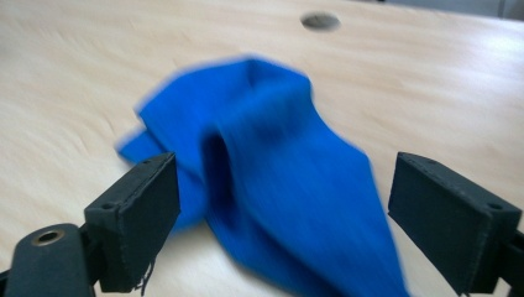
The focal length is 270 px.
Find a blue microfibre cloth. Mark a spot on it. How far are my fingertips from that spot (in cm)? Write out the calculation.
Where the fingertips would meet: pixel (282, 163), depth: about 11.2 cm
Blue microfibre cloth: pixel (277, 183), depth: about 17.3 cm
Forward = object depth - fingertip depth = 17.3 - 11.2 = 6.1 cm
Right of the fingertips: about 0.1 cm
Down from the fingertips: about 1.6 cm
Total distance = sqrt(forward^2 + right^2 + down^2) = sqrt(6.1^2 + 0.1^2 + 1.6^2) = 6.3 cm
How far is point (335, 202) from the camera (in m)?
0.17
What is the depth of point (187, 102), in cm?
23.8
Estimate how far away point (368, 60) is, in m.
0.29
